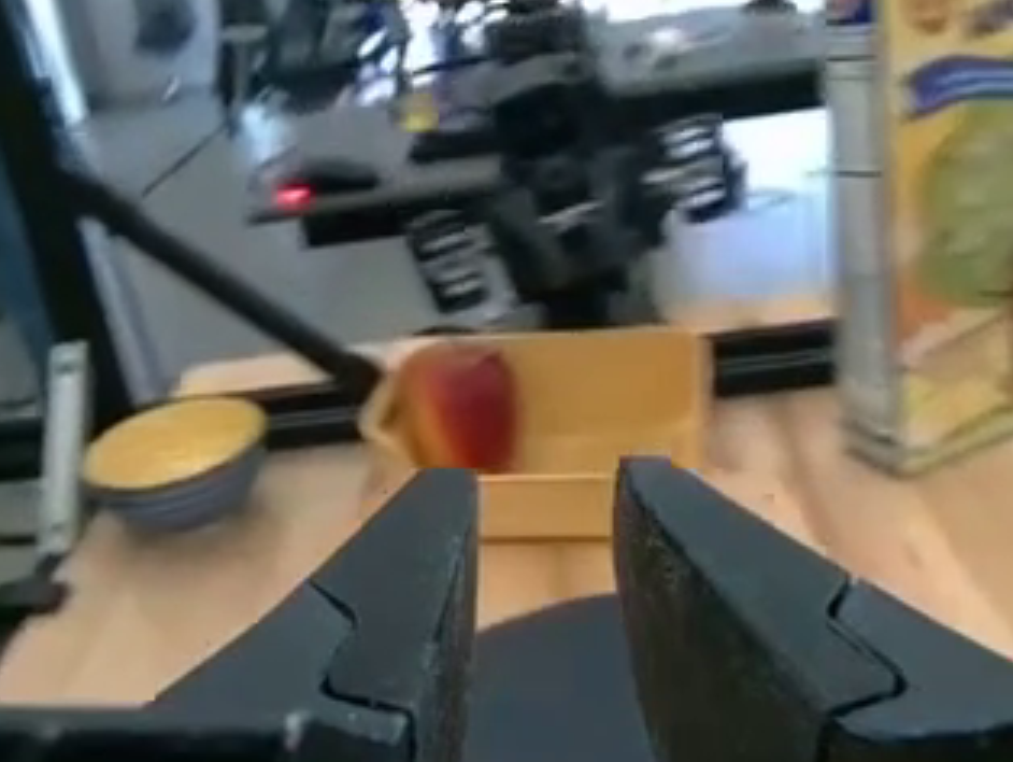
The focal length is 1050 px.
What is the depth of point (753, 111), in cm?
116.9
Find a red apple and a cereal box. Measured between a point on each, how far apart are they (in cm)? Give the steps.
Red apple: pixel (453, 376), depth ≈ 67.4 cm
Cereal box: pixel (985, 11), depth ≈ 56.8 cm
Difference across the image ≈ 35.8 cm
Depth difference = 67.4 − 56.8 = 10.6 cm
Straight-line distance = √(difference across the image² + depth difference²) = √(35.8² + 10.6²) = 37.3 cm
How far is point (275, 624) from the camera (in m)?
0.07
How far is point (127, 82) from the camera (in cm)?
504.6
